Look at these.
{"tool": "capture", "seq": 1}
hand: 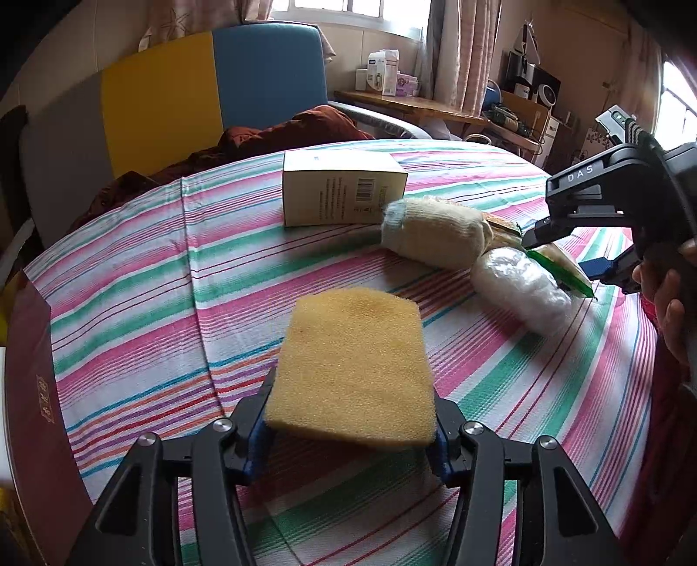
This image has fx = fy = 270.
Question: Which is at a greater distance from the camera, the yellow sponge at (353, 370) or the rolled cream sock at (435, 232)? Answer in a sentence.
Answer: Checking the yellow sponge at (353, 370) against the rolled cream sock at (435, 232), the farther from the camera turns out to be the rolled cream sock.

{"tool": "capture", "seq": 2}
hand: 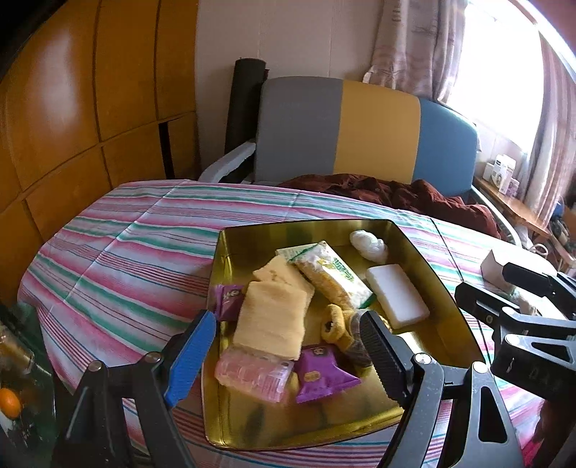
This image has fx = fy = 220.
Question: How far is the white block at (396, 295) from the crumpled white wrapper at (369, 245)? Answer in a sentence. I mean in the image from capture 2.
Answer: The Euclidean distance from the white block at (396, 295) to the crumpled white wrapper at (369, 245) measures 0.089 m.

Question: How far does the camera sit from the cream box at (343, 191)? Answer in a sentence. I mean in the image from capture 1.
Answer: The estimated depth of the cream box at (343, 191) from the camera is 0.192 m.

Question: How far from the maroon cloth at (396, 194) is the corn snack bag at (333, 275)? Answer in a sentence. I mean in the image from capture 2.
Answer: The estimated distance from the maroon cloth at (396, 194) to the corn snack bag at (333, 275) is 0.692 m.

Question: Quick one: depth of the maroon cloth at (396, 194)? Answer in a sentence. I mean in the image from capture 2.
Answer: The maroon cloth at (396, 194) appears at a camera distance of 0.776 m.

